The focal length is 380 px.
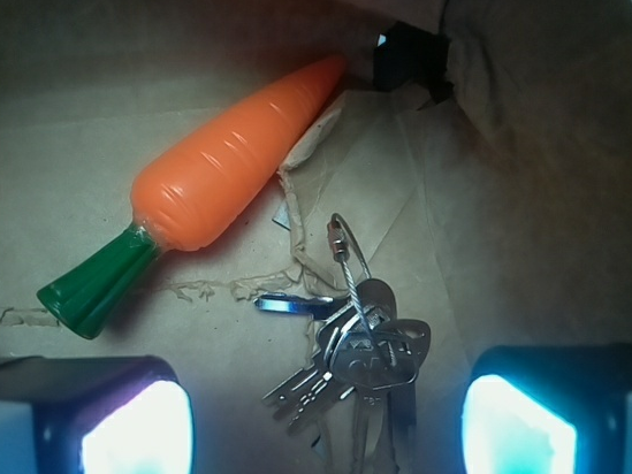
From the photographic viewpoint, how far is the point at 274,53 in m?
0.141

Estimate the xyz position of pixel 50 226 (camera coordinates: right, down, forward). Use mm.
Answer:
(-83, -4, 114)

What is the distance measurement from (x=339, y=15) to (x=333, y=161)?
0.170ft

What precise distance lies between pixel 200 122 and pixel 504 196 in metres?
0.110

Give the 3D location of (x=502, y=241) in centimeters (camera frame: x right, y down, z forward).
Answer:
(6.6, 0.1, 13.3)

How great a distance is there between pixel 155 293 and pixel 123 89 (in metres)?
0.071

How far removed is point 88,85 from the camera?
125 millimetres

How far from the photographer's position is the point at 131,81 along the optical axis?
0.129 metres

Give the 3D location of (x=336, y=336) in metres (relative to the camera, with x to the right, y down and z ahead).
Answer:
(0.007, 0.033, 0.125)

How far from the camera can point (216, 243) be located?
0.128m

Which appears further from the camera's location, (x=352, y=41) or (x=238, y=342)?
(x=352, y=41)

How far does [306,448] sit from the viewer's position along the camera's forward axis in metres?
0.120

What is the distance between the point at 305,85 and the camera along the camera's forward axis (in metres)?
0.130

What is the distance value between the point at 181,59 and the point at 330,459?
0.147 m

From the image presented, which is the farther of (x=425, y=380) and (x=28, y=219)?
(x=425, y=380)

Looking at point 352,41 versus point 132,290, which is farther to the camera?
point 352,41

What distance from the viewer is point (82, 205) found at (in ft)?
0.389

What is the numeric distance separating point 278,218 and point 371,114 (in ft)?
0.176

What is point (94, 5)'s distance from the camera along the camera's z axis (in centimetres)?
11.3

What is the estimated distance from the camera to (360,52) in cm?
14.5

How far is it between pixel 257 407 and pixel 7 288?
0.084 metres
